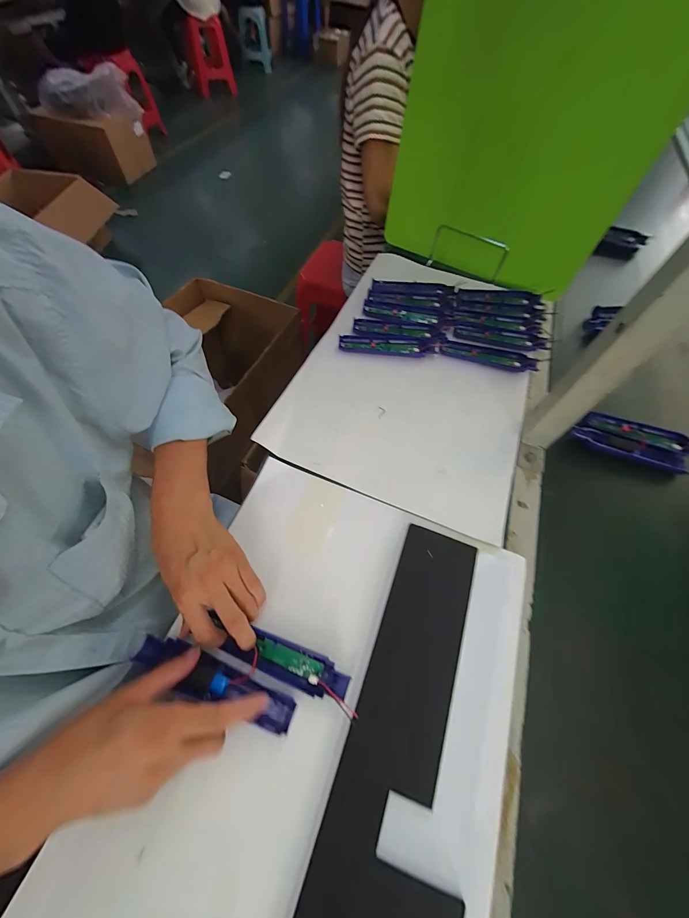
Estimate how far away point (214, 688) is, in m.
0.315
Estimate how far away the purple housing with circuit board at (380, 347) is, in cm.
56.8
